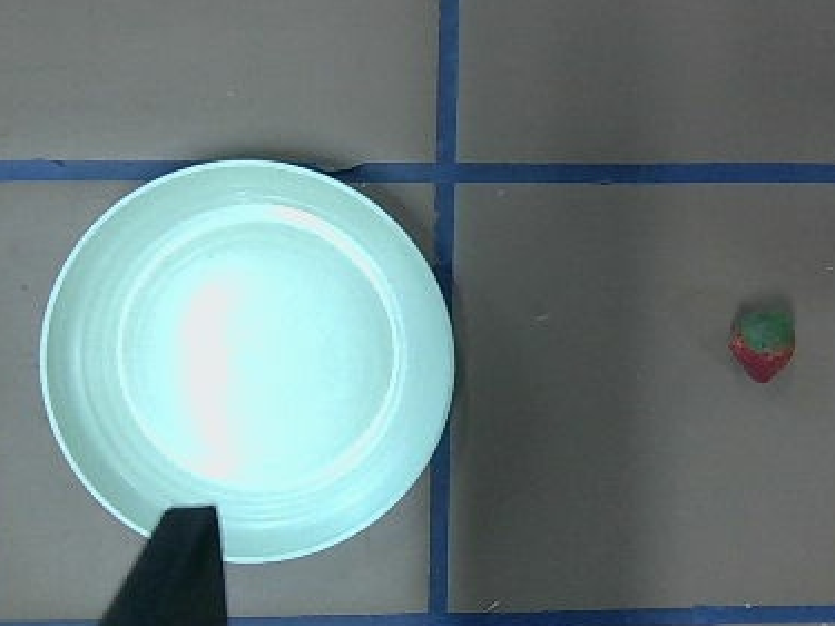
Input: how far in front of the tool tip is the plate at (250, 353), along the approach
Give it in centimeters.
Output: 34.7 centimeters
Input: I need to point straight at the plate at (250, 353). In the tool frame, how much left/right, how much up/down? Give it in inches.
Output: 4.8 inches to the left / 2.9 inches down
